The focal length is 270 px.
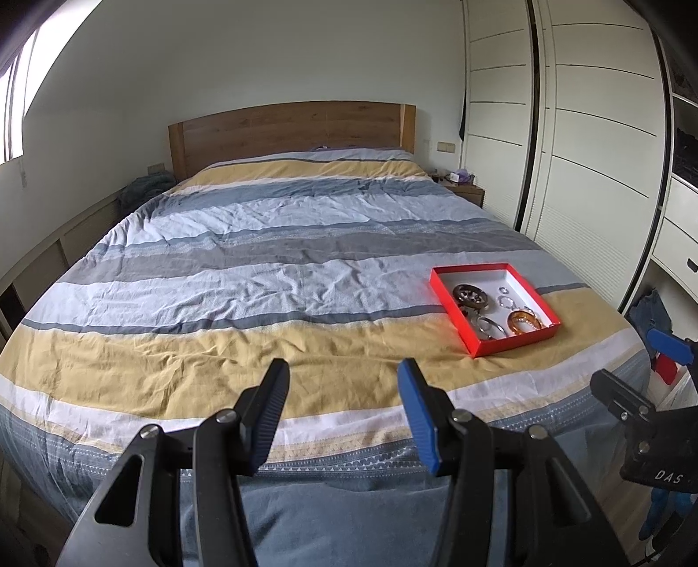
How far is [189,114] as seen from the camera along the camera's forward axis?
57.50 inches

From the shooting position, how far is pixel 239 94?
1.486 metres

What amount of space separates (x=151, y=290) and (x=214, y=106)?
172.3 centimetres

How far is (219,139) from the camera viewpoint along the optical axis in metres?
1.605

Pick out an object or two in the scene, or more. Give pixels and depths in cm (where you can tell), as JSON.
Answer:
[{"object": "amber bangle", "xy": [524, 318]}, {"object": "wooden headboard", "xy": [291, 129], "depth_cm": 168.2}, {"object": "dark brown bangle", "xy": [470, 294]}]

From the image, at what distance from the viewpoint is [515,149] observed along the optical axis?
139.6 centimetres

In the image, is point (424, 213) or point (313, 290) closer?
point (313, 290)

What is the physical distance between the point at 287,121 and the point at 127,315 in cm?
172.7

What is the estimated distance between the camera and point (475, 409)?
0.289 meters

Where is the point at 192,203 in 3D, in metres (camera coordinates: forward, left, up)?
(1.113, 0.752, 0.393)

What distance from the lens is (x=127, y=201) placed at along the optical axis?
4.629ft

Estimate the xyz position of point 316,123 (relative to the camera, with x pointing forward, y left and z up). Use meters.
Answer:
(1.695, 0.228, 1.148)

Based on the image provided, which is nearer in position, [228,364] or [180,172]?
[228,364]

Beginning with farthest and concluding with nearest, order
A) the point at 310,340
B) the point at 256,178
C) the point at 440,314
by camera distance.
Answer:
the point at 256,178 → the point at 440,314 → the point at 310,340

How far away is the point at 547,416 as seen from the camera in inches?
10.38

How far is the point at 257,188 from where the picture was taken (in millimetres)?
1225

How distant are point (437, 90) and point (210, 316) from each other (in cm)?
227.9

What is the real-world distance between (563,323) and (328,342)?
0.473 m
